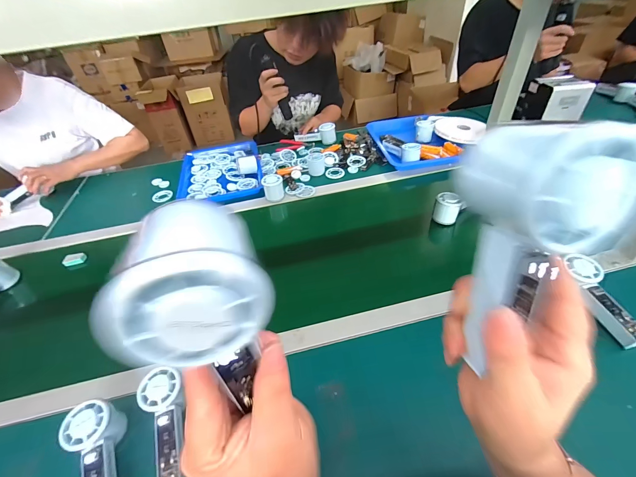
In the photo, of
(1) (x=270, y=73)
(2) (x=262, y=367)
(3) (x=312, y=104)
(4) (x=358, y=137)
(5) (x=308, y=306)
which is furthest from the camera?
(3) (x=312, y=104)

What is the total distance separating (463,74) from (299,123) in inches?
27.48

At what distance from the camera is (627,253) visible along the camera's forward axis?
55.6 cm

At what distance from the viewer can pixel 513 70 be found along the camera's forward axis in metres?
0.71

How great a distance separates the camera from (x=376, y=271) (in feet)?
1.91

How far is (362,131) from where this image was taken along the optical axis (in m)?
1.08

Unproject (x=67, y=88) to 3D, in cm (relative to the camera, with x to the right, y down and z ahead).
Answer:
(-81.3, -48.6, 94.5)

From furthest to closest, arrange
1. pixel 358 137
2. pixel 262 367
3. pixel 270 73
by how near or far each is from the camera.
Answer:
pixel 358 137 → pixel 270 73 → pixel 262 367

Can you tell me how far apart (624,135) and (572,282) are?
8.1 centimetres

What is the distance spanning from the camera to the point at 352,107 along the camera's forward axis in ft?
8.86

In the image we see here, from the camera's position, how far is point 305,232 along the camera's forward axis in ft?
3.92

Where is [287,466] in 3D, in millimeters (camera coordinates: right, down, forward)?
(-17, 131, 168)

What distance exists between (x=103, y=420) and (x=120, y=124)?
3.316 feet

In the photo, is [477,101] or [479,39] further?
[477,101]

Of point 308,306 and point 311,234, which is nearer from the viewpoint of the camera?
point 308,306

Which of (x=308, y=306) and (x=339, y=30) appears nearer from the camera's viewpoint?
(x=308, y=306)

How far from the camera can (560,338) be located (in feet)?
0.54

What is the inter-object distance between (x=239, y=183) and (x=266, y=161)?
0.14m

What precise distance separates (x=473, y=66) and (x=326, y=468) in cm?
138.5

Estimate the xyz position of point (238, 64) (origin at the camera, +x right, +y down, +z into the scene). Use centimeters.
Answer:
(-29.1, -63.8, 106.9)

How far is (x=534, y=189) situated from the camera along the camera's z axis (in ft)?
0.40

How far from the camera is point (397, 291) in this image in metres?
0.57

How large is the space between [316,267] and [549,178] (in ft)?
1.65
